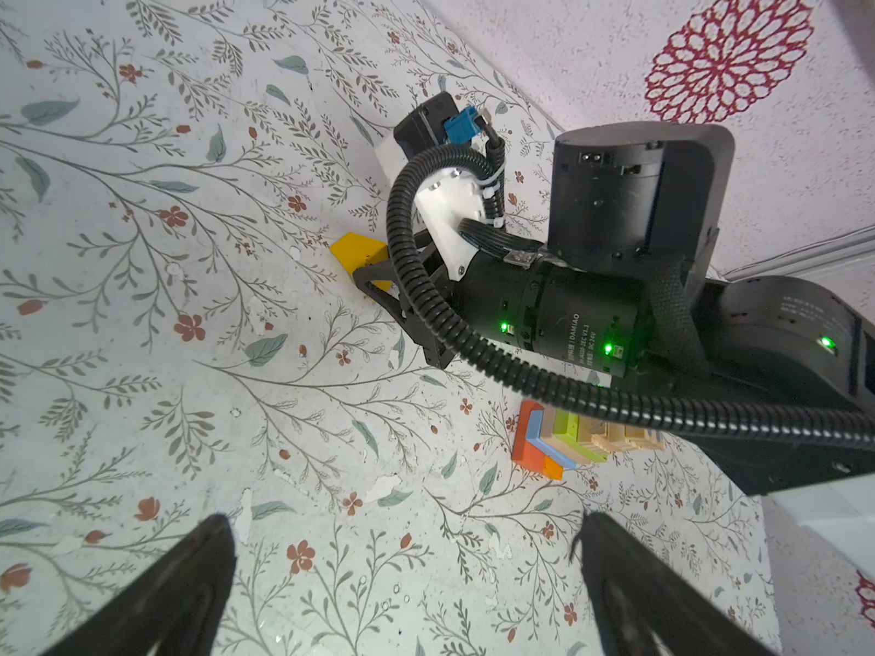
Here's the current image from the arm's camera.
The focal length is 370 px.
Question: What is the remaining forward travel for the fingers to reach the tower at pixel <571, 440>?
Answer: about 19.0 cm

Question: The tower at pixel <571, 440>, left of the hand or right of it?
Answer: right

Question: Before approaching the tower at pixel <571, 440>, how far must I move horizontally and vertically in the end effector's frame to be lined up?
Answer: right: 14.7 cm, down: 15.0 cm

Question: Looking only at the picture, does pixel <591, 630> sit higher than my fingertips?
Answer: no

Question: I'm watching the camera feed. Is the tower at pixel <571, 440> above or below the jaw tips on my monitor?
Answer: above

